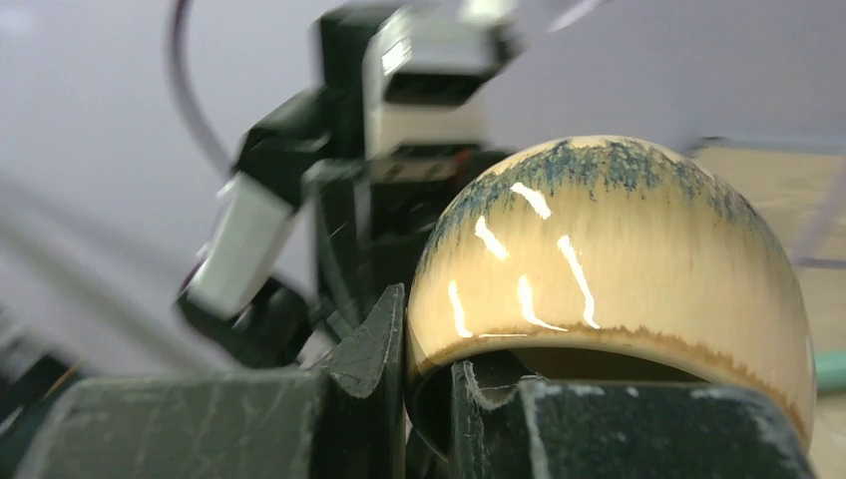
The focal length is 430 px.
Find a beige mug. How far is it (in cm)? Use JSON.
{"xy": [604, 266], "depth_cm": 7.8}
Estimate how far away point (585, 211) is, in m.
0.086
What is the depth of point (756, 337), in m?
0.077
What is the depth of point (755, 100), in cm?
71.7
